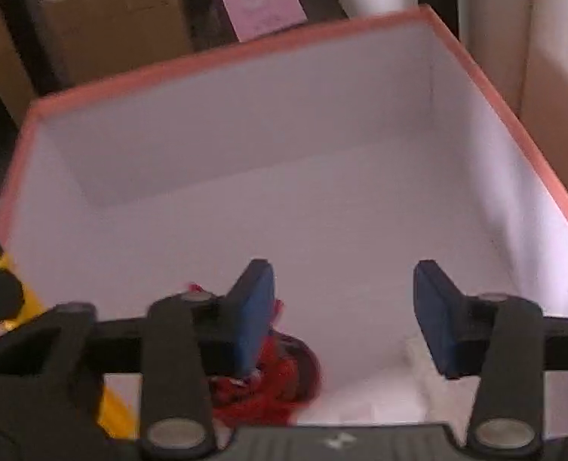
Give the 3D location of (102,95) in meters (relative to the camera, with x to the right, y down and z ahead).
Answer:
(-0.131, -0.092, 0.377)

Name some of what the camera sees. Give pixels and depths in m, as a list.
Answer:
- blurred white block (386, 397): 0.311 m

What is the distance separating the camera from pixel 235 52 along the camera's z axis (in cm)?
37.9

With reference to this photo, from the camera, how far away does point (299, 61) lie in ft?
1.264

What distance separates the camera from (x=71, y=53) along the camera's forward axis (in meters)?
0.982

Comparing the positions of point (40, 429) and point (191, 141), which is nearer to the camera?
point (40, 429)

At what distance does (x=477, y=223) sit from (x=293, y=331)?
147mm

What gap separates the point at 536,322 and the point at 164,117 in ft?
1.165

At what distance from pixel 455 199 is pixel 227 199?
0.569 feet

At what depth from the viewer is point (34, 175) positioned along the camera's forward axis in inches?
13.62

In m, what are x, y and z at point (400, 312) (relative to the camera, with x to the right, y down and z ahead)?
(0.072, 0.053, 0.347)

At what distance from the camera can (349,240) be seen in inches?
15.40

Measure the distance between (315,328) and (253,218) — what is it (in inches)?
4.20

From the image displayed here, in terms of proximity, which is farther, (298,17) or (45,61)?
(298,17)

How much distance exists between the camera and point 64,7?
906 millimetres

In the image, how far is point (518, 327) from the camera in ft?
0.275

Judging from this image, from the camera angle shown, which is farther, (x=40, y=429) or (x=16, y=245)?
(x=16, y=245)

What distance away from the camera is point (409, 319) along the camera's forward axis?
0.343 metres
